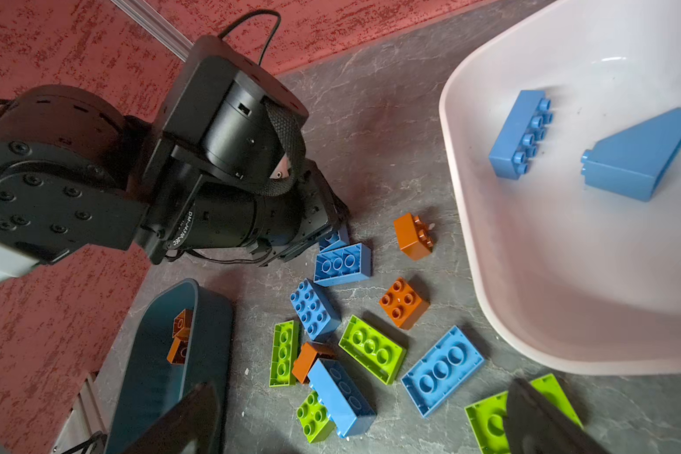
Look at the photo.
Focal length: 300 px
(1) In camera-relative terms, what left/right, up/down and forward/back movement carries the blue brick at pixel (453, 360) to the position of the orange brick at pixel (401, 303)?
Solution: 3.7 cm to the left, 3.5 cm up and 3.1 cm forward
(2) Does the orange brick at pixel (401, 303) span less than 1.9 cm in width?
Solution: nope
